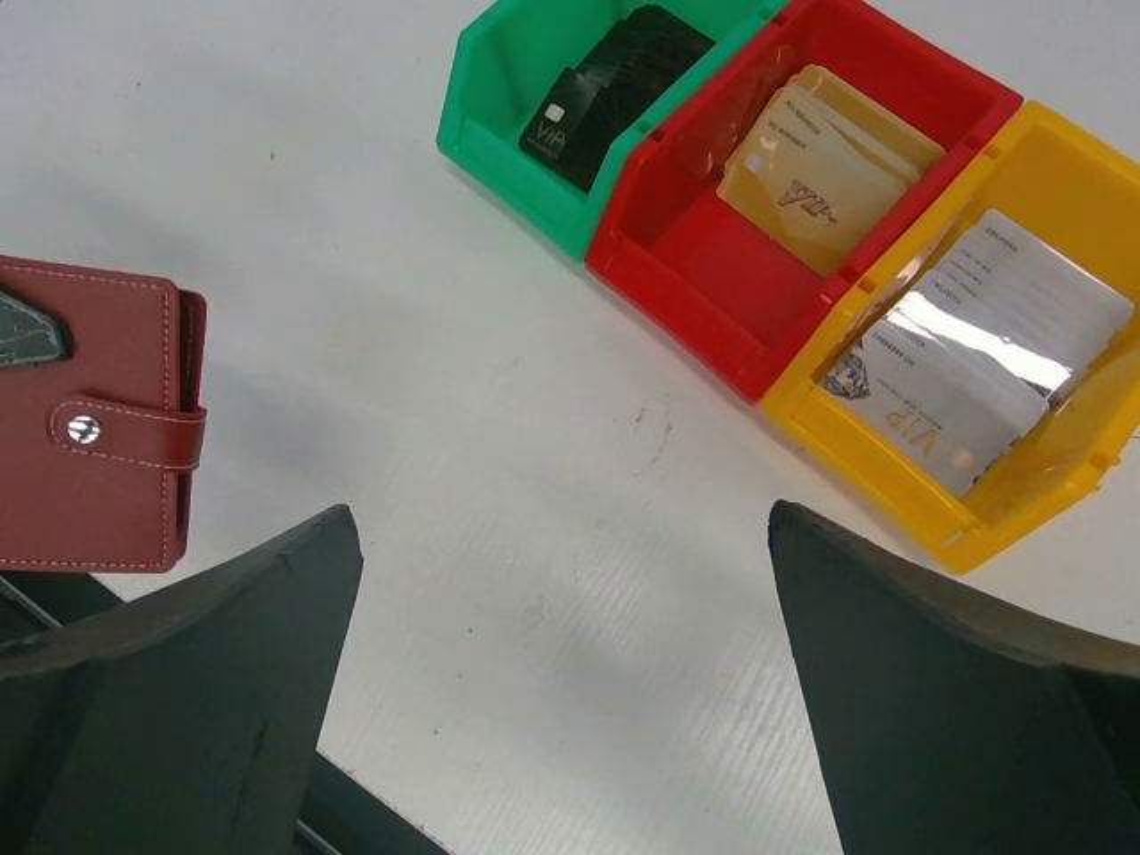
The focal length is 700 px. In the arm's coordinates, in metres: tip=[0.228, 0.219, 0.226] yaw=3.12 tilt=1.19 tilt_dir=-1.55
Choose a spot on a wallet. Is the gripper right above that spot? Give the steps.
Wallet: at (100, 346)
Going straight down, the gripper lands at: (623, 596)
Offset right in the image ≈ -0.155 m
Offset up in the image ≈ 0.067 m
Image right, in the arm's axes = (cos(yaw), sin(yaw)) = (cos(3.12), sin(3.12)) = (-1.000, 0.022)
Image up, in the arm's axes = (-sin(yaw), cos(yaw)) = (-0.022, -1.000)
Move = offset right · image right + offset up · image up = -0.155 · (-1.000, 0.022) + 0.067 · (-0.022, -1.000) = (0.154, -0.070) m
Target = tip + move = (0.228, 0.219) + (0.154, -0.070) = (0.382, 0.149) m
Length of the move = √(0.154² + (-0.070)²) = 0.169 m
Lined up (within 0.02 m)? 0.169 ≥ 0.02, so no
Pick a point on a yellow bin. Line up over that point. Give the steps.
Yellow bin: at (1046, 173)
Going straight down, the gripper lands at: (623, 596)
Offset right in the image ≈ 0.207 m
Offset up in the image ≈ 0.186 m
Image right, in the arm's axes = (cos(yaw), sin(yaw)) = (cos(3.12), sin(3.12)) = (-1.000, 0.022)
Image up, in the arm's axes = (-sin(yaw), cos(yaw)) = (-0.022, -1.000)
Move = offset right · image right + offset up · image up = 0.207 · (-1.000, 0.022) + 0.186 · (-0.022, -1.000) = (-0.211, -0.181) m
Target = tip + move = (0.228, 0.219) + (-0.211, -0.181) = (0.017, 0.038) m
Length of the move = √((-0.211)² + (-0.181)²) = 0.278 m
Lined up to begin with (within 0.02 m)? 0.278 ≥ 0.02, so no
